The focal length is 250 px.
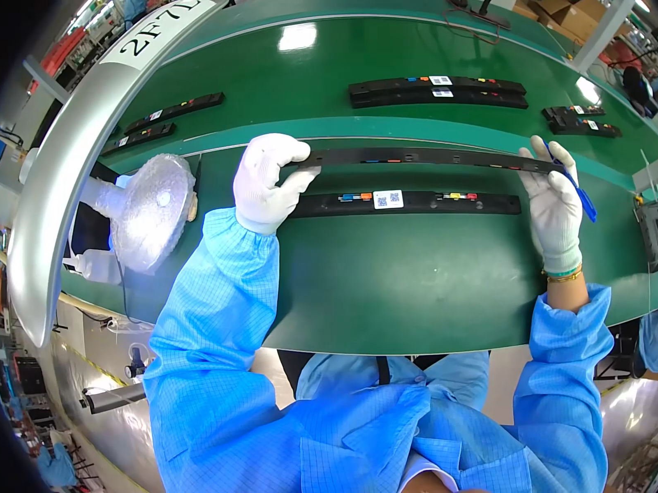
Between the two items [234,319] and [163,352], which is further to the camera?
[234,319]

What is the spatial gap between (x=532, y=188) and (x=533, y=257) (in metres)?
0.103

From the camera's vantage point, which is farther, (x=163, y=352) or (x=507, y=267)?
(x=507, y=267)

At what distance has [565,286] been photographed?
0.212 m

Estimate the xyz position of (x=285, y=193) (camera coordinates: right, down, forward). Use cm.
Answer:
(-4.7, -5.6, 26.3)

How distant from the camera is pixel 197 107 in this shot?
41.1 cm

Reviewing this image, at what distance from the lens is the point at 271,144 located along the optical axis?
223 mm

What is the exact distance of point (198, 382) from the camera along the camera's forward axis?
21.5 cm

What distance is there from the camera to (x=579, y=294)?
0.197 meters

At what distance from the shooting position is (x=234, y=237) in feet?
0.881

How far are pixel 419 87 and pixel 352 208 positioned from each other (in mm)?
241

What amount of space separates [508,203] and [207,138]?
1.640 feet

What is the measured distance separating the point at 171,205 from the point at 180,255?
0.281 ft

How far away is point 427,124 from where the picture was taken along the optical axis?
0.311 meters

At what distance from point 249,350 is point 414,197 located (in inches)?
11.60

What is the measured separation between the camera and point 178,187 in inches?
13.18

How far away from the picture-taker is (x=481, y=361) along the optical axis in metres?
0.463

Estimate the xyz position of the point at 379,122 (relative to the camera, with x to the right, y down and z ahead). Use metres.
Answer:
(0.068, -0.180, 0.328)

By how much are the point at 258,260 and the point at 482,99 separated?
45.0cm

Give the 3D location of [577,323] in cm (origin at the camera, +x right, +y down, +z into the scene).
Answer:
(31.3, 9.7, 19.1)
